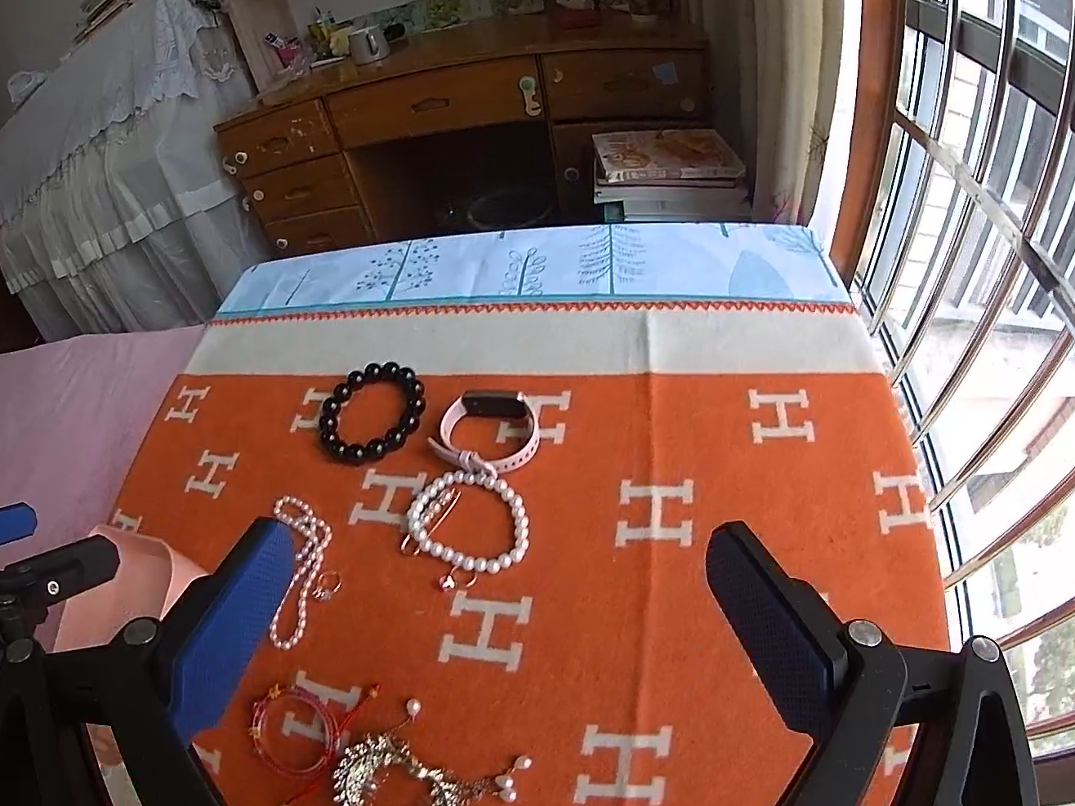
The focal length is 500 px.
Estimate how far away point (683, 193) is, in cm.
75.0
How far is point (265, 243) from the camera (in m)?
1.415
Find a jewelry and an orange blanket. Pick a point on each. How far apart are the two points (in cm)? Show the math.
Jewelry: pixel (347, 451), depth: about 34.8 cm
Orange blanket: pixel (597, 657), depth: about 23.9 cm
Gap in the image plane: about 19.0 cm
Depth gap = 34.8 - 23.9 = 10.9 cm
Distance = sqrt(gap in the image plane^2 + depth gap^2) = sqrt(19.0^2 + 10.9^2) = 21.9 cm
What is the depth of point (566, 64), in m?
0.852
